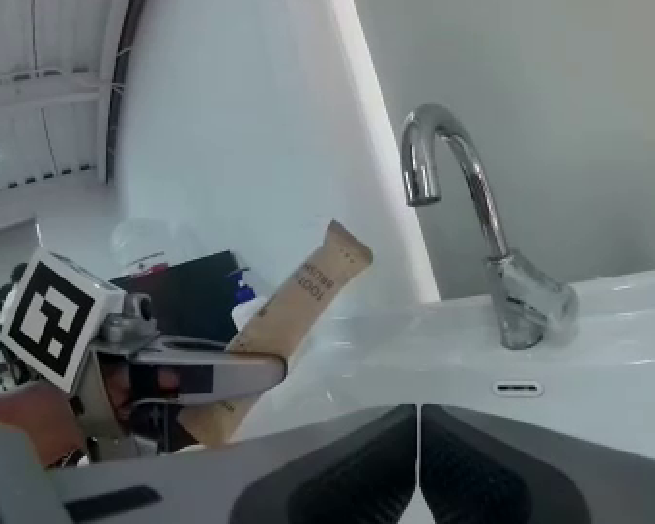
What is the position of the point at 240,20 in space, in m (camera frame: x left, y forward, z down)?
(0.247, 0.606, -0.562)

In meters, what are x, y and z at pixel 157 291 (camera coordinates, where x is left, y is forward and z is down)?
(0.465, 0.801, 0.078)

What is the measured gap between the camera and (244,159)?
2.301 feet

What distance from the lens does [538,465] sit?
0.165ft

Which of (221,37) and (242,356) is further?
(221,37)

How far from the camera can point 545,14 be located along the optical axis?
0.277 m

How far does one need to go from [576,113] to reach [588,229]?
0.183 meters

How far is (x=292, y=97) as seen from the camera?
52.3 cm

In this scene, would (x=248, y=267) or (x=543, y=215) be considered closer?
(x=543, y=215)

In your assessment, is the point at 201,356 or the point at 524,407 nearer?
the point at 201,356

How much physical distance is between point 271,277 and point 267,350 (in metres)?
0.531

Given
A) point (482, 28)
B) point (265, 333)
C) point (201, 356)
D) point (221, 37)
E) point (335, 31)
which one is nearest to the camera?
point (201, 356)

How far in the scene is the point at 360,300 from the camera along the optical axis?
1.753ft

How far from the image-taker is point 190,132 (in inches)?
36.99

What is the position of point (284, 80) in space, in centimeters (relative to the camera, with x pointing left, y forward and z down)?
(9.9, 52.7, -34.3)

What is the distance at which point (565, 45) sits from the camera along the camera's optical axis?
10.74 inches

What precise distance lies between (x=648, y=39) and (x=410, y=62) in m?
0.411

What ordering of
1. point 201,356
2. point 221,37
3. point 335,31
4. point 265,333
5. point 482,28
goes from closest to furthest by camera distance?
point 201,356 < point 265,333 < point 482,28 < point 335,31 < point 221,37

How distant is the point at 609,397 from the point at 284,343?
0.288 m

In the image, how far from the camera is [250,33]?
1.924 feet

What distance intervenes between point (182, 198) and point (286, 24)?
0.812m

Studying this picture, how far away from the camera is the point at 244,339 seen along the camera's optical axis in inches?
8.90

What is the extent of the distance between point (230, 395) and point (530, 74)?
0.545m
